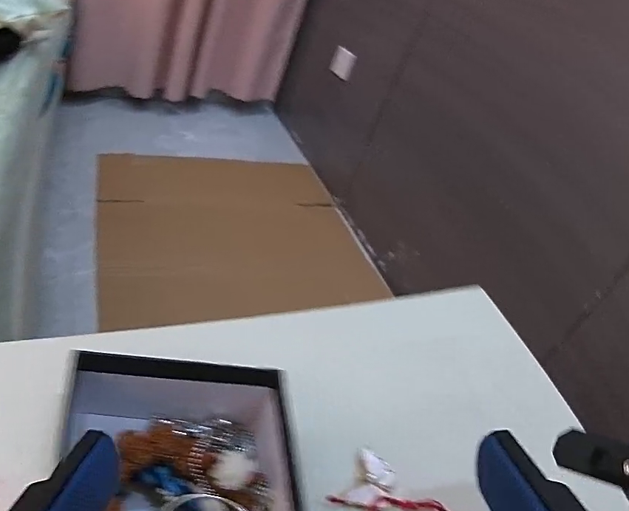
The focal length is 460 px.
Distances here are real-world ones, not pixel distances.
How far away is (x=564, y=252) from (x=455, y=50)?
49.9 cm

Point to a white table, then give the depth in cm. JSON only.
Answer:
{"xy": [388, 353], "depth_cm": 32.8}

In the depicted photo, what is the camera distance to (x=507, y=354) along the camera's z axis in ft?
1.212

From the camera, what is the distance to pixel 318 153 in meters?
1.420

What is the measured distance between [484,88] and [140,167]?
894 millimetres

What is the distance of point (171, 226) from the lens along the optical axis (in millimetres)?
1032

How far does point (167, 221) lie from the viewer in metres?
1.041

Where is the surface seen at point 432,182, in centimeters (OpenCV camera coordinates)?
(25.9, -16.5, 97.5)

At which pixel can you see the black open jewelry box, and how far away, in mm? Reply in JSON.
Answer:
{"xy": [283, 419], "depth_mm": 197}

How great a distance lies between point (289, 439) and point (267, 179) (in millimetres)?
1181

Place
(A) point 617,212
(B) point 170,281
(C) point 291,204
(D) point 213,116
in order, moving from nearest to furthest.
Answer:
(A) point 617,212 → (B) point 170,281 → (C) point 291,204 → (D) point 213,116

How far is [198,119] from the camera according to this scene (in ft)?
4.957

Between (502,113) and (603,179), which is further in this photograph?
(502,113)

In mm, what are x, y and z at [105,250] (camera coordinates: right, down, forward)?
(-447, -18, 905)

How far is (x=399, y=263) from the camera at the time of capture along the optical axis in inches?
42.28

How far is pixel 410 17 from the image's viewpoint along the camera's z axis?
101.5cm

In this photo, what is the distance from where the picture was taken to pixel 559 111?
685 mm

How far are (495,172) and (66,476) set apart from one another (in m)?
0.871

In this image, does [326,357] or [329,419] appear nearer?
[329,419]
